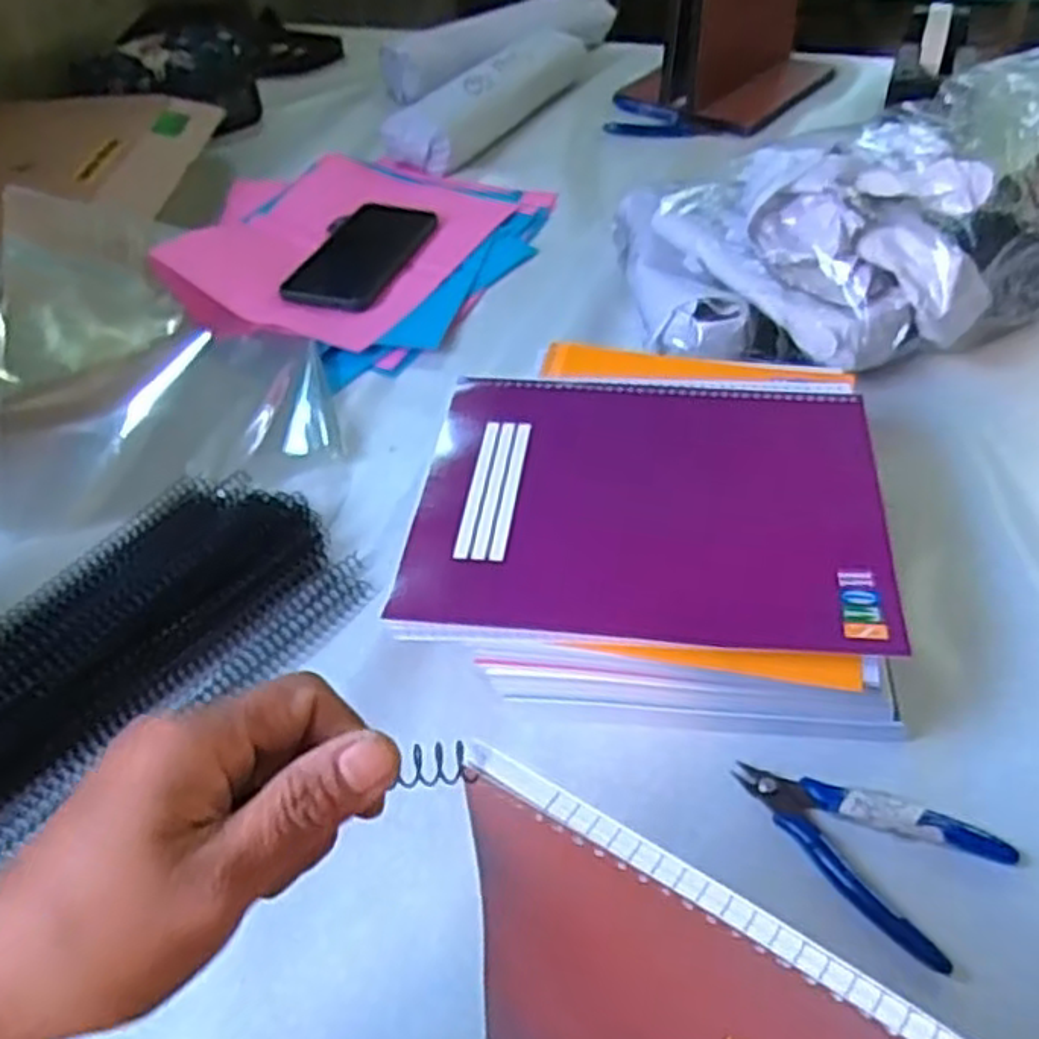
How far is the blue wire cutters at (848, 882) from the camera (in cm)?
43.1
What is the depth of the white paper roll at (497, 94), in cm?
101.7
